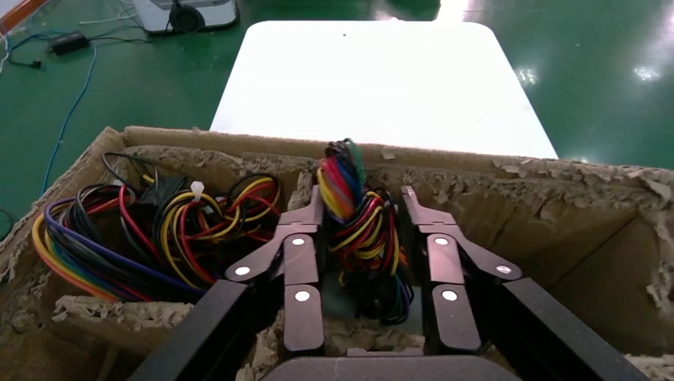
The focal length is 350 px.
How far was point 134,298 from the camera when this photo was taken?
0.146 metres

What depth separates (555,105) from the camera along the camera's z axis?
5.195 ft

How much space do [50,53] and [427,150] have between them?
278.9 cm

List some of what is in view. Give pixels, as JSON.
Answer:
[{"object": "power supply", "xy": [373, 306]}]

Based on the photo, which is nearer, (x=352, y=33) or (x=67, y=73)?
(x=352, y=33)

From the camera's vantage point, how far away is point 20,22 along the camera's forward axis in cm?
236.2

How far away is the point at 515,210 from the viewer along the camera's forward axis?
0.625 ft

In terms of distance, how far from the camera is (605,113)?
60.98 inches

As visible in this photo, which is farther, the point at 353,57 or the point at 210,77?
the point at 210,77

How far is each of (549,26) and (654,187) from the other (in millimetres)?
2343

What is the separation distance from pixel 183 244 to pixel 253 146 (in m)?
0.061

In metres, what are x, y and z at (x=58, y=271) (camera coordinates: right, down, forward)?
(-0.112, 0.031, 0.137)

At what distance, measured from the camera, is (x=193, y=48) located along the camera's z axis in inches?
83.34

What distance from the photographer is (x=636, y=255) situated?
0.175 m

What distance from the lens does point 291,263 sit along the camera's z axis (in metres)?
0.104

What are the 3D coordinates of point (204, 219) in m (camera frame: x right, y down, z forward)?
(-0.072, 0.014, 0.185)

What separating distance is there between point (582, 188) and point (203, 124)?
172.7cm

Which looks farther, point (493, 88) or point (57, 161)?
point (57, 161)
